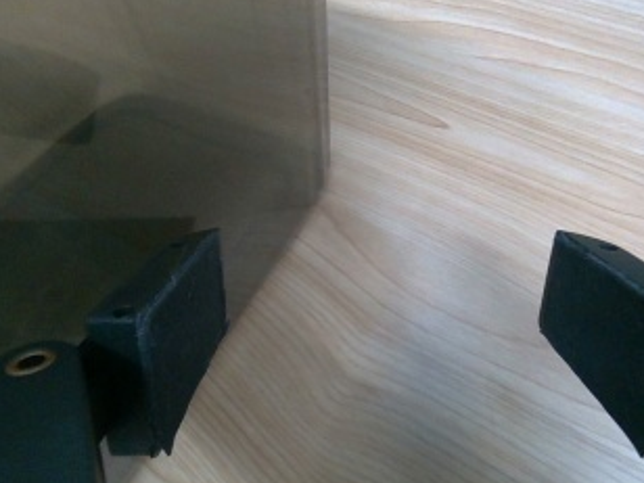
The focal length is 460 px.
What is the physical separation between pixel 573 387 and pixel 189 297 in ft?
0.349

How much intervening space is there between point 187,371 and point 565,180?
5.68 inches

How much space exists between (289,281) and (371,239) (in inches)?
1.25

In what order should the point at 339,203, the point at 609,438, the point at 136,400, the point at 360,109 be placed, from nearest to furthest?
the point at 136,400 < the point at 609,438 < the point at 339,203 < the point at 360,109

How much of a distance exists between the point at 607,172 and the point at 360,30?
0.437ft

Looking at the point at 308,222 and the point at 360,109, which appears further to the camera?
the point at 360,109

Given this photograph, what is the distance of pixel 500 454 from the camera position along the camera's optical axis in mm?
117

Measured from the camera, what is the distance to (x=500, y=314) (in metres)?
0.137

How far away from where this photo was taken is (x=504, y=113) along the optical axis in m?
0.182

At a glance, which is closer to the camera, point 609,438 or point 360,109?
point 609,438

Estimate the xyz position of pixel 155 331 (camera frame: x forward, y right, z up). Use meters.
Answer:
(0.070, -0.025, -0.014)

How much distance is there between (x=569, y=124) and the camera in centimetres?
17.5

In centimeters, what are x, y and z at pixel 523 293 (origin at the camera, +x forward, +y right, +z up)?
(14.0, 6.3, -1.6)

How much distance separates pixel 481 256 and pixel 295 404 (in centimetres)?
7.6

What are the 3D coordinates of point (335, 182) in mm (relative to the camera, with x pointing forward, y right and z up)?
(174, 5, 22)

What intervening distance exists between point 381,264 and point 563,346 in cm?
6.9

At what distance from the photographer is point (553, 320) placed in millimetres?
96

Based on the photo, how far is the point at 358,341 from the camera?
0.456ft

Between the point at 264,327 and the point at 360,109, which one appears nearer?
the point at 264,327

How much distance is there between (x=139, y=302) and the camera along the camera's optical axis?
71 mm

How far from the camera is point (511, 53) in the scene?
0.202m

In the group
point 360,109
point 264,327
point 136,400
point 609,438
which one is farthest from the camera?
point 360,109

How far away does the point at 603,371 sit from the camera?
0.080 metres
